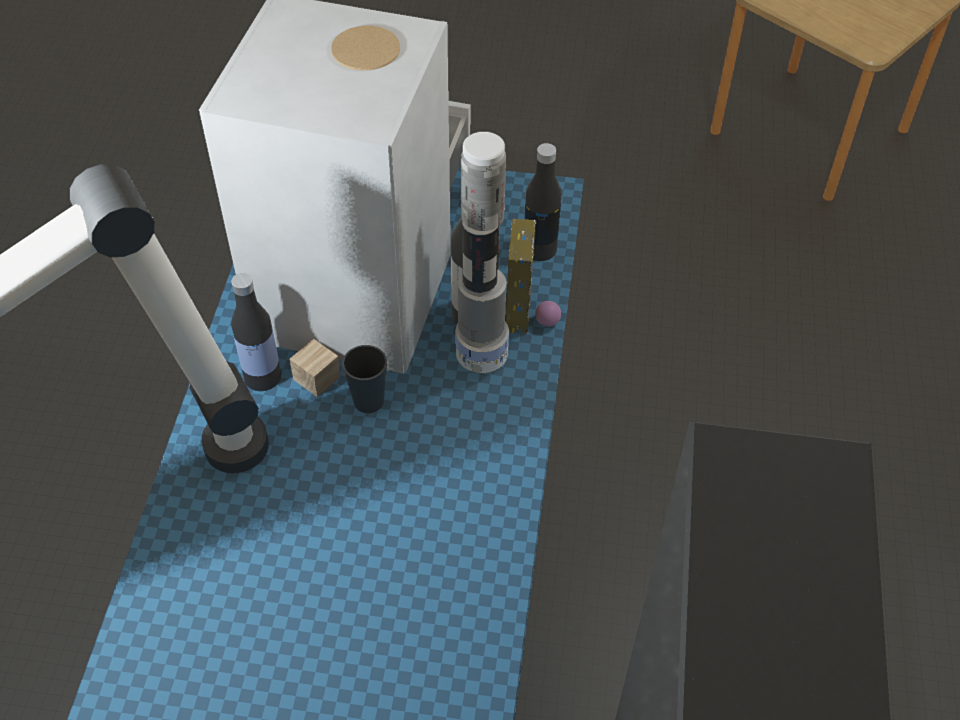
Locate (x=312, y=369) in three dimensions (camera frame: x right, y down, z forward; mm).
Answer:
(-262, 15, 1898)

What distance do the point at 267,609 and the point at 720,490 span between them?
86.4 centimetres

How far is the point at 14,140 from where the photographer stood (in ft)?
11.145

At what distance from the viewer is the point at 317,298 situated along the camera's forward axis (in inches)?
73.51

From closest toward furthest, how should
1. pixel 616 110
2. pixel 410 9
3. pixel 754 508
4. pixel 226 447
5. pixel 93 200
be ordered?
pixel 754 508, pixel 93 200, pixel 226 447, pixel 616 110, pixel 410 9

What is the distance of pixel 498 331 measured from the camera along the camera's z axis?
6.236 ft

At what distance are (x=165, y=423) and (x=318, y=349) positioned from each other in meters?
1.013

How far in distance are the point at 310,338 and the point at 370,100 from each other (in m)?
0.463

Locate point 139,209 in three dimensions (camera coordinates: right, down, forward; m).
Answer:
(-0.389, -0.172, 1.387)

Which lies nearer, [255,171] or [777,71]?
[255,171]

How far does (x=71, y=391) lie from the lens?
2859 mm

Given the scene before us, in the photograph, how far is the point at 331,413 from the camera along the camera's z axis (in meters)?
1.912

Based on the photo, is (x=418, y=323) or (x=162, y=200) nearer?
(x=418, y=323)

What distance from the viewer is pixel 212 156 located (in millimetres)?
1681

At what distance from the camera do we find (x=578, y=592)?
2547mm

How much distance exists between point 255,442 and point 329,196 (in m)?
0.404

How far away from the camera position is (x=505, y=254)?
2.127 m
